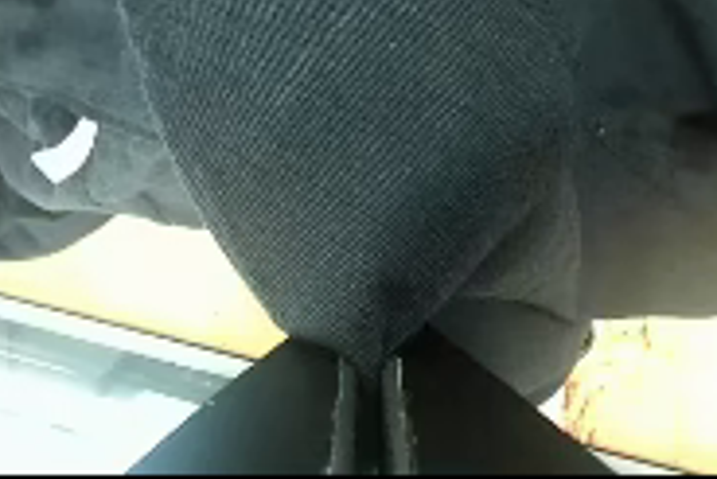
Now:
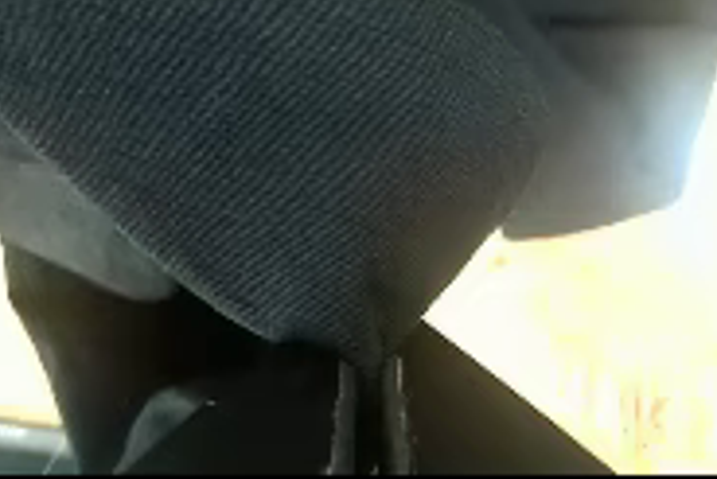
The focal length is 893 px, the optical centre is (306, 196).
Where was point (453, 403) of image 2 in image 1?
on the gripper
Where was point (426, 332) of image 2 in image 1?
on the gripper
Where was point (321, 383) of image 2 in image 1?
on the gripper
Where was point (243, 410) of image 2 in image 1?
on the gripper
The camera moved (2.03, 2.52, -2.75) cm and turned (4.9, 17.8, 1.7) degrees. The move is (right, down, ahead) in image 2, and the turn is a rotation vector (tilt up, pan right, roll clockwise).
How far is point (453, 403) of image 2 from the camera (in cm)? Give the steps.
In image 1: it moves with the camera, so can't triangulate
Depth ≈ 12.3 cm
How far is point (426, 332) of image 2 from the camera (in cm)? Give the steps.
In image 1: it moves with the camera, so can't triangulate
Depth ≈ 15.1 cm
